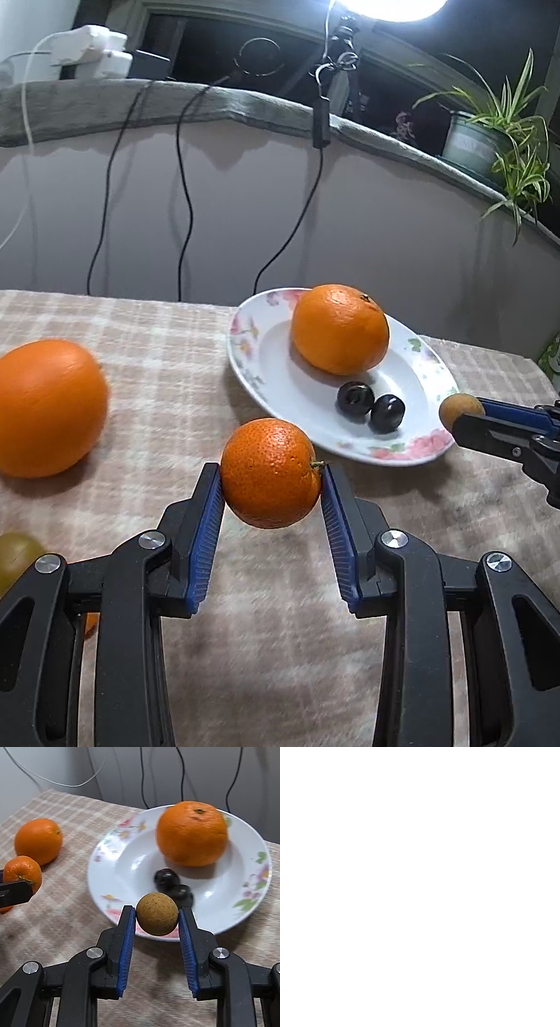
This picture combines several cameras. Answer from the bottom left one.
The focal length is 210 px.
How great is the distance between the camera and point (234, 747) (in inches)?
11.62

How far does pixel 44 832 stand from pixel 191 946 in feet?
0.76

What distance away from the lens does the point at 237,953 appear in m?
0.15

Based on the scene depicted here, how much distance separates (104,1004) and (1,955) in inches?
5.20

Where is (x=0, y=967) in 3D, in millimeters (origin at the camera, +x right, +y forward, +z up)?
(-151, 180, -92)

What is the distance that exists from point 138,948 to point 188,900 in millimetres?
60

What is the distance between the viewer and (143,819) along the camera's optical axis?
0.25 m

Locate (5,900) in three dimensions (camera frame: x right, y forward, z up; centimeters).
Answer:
(-10.2, 13.6, -1.4)

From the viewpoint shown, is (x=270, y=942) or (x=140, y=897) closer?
(x=270, y=942)

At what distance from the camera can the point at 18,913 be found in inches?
8.95

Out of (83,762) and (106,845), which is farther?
(83,762)

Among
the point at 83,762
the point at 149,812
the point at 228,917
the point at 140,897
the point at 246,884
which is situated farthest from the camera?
the point at 83,762

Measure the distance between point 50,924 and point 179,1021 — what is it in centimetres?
15.7

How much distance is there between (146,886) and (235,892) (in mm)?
87

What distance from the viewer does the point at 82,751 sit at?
50.8 centimetres

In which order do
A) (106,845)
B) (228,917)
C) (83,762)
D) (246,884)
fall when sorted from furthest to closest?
(83,762)
(106,845)
(246,884)
(228,917)

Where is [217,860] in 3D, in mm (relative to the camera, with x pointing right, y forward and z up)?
(82, 212, 27)

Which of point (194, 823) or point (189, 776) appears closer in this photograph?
point (194, 823)

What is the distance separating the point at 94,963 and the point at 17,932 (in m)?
0.18

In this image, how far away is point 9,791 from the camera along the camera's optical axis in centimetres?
40.0

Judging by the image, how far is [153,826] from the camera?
247mm

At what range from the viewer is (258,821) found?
1.247 ft

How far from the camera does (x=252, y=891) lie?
0.517 feet
